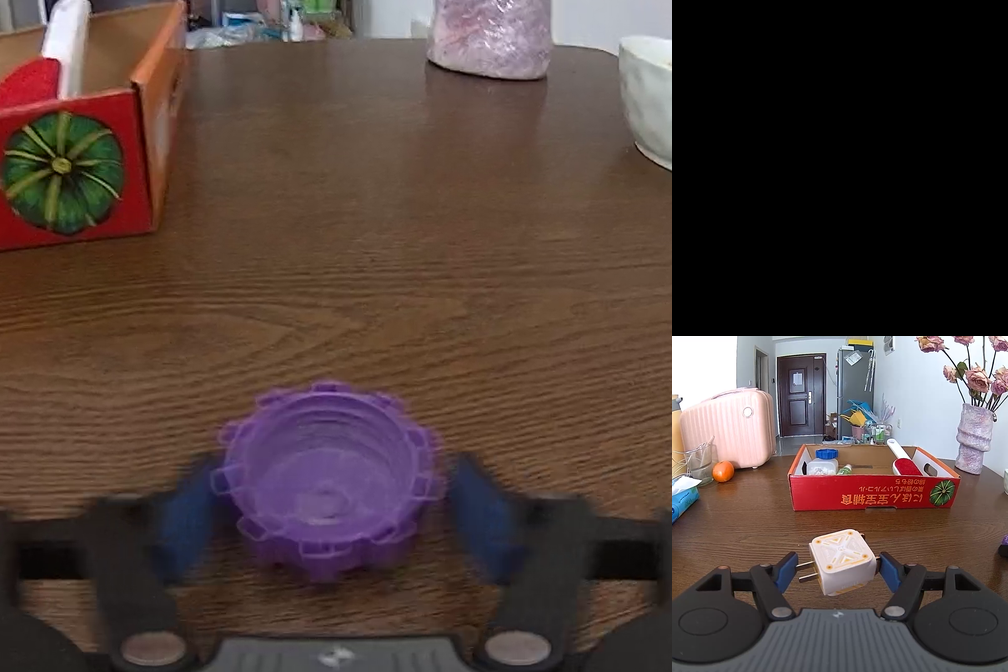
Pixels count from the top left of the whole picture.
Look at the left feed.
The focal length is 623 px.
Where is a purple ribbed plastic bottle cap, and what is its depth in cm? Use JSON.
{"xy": [330, 490], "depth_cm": 14.1}
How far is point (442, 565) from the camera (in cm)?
14.7
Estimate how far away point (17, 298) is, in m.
0.24
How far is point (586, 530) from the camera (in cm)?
8.4
